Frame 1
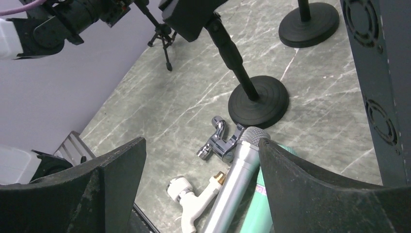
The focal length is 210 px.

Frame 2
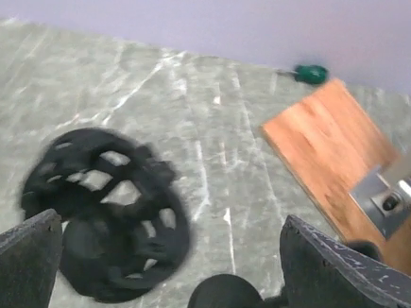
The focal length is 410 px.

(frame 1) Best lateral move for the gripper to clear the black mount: left.
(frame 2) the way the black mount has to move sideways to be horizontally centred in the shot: right.
